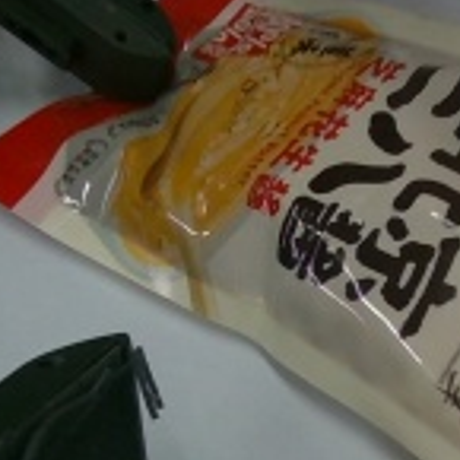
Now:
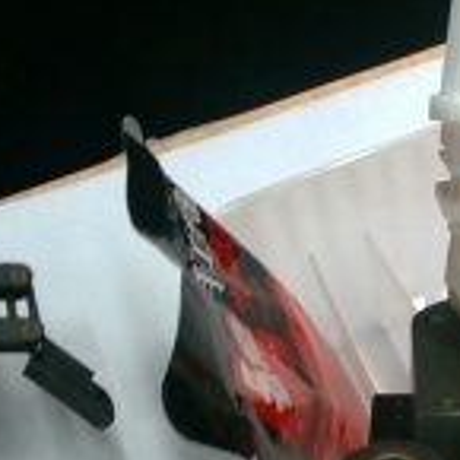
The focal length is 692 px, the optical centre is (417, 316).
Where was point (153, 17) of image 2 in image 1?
out of view
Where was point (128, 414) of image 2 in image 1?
out of view
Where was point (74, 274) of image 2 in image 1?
out of view
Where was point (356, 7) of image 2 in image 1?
out of view
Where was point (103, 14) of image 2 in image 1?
out of view
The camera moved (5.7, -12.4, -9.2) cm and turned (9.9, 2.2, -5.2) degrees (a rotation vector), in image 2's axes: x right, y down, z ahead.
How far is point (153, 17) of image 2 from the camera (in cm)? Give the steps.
In image 1: out of view, so can't triangulate
Estimated depth: about 86.8 cm
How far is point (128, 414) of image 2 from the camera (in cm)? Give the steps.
In image 1: out of view, so can't triangulate
Estimated depth: about 31.2 cm
